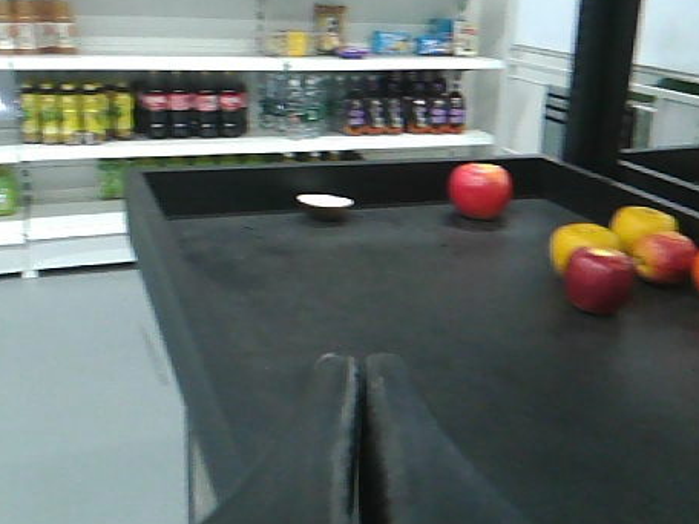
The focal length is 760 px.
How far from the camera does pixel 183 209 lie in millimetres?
1120

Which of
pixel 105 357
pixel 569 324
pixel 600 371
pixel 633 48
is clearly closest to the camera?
pixel 600 371

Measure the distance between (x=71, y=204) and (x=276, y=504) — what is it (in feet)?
9.808

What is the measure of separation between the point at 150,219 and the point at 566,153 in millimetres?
739

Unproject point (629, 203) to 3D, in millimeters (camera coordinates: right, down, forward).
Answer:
(420, -89, 1139)

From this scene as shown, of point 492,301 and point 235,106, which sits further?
point 235,106

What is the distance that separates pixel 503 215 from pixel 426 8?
2.206m

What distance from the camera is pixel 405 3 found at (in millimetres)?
3138

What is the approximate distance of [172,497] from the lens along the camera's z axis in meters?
1.597

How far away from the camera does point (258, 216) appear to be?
1140 mm

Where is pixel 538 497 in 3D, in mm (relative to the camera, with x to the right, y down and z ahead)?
(138, 172, 567)

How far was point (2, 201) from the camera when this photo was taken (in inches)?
105.25

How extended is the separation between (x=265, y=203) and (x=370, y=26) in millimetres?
2164

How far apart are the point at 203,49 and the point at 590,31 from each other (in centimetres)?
201.3

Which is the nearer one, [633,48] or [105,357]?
[633,48]

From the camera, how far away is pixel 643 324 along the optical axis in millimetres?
857

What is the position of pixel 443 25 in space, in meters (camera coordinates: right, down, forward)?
(0.390, -0.990, 3.123)

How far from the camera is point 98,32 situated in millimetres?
2774

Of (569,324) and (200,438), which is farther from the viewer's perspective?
(569,324)

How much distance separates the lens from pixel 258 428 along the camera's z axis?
20.25 inches

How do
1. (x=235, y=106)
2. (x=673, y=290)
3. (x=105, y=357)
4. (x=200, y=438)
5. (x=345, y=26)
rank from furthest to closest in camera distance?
(x=345, y=26), (x=235, y=106), (x=105, y=357), (x=673, y=290), (x=200, y=438)

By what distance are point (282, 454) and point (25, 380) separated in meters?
2.105

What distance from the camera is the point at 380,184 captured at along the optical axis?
48.22 inches
